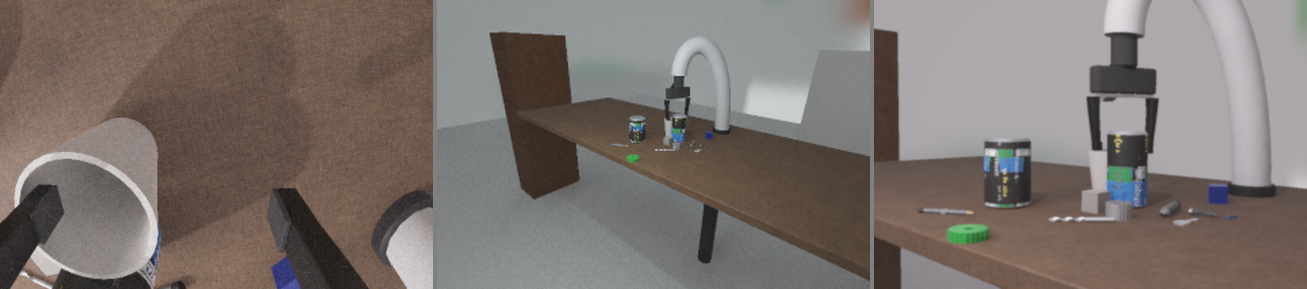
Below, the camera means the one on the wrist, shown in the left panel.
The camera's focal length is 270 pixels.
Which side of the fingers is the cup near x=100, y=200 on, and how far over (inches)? To be in line with the cup near x=100, y=200, the fingertips should slide 2.0 inches left.
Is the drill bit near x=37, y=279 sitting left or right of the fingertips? The lateral correction needed for the drill bit near x=37, y=279 is to the left.
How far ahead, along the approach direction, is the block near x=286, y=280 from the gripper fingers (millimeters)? In the gripper's forward direction, the gap from the tips to the block near x=286, y=280 measures 52 millimeters.
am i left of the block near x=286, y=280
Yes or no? Yes.
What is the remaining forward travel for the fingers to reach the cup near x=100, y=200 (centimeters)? For the fingertips to be even with the cup near x=100, y=200, the arm must advance 4.7 centimeters.
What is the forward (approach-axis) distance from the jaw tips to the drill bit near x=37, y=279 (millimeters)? Depth-wise, along the approach, the drill bit near x=37, y=279 lies in front of the fingers by 71 millimeters.
